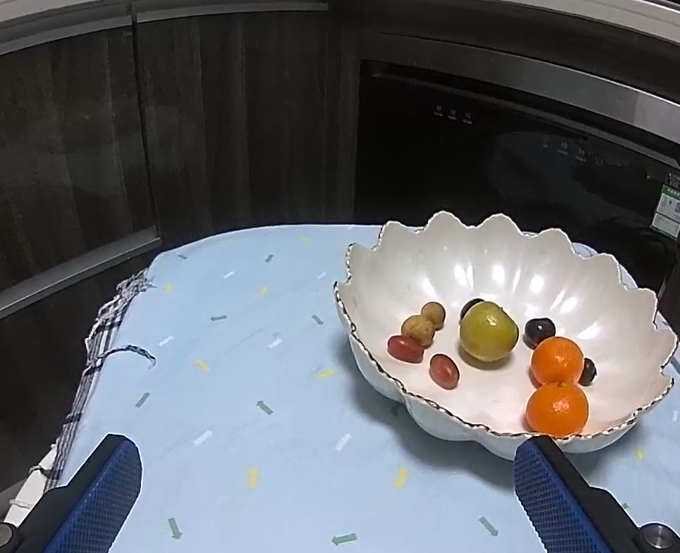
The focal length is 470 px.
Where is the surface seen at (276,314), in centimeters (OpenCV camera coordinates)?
(-5.9, 3.5, 42.2)

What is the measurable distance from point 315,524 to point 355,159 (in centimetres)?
73.4

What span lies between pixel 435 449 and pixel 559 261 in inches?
9.58

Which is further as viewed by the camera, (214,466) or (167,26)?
(167,26)

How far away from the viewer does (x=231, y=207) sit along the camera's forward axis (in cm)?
76.6

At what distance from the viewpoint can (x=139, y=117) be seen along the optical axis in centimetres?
57.5

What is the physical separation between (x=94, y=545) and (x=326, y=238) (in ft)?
1.589

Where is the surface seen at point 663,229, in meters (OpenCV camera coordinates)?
(0.434, -0.070, 0.511)

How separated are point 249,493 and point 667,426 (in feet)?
1.097

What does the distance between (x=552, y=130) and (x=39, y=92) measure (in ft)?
2.231

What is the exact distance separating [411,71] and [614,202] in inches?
14.98

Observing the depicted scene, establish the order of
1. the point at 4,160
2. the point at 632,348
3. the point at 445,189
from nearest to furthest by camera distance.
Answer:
the point at 632,348 < the point at 4,160 < the point at 445,189

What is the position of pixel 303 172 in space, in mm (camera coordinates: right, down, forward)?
(-68, -196, 852)

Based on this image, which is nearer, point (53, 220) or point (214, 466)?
point (214, 466)

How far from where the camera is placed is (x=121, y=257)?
2.091ft

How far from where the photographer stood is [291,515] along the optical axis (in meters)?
0.252

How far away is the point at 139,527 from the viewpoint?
232 mm

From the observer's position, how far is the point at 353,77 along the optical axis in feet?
2.616

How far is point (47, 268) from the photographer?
0.557 metres

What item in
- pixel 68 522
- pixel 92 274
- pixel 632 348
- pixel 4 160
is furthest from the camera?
pixel 92 274

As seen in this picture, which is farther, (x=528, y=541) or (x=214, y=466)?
(x=214, y=466)

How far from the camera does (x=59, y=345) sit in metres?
0.604

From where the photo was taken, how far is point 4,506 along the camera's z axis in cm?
58.9
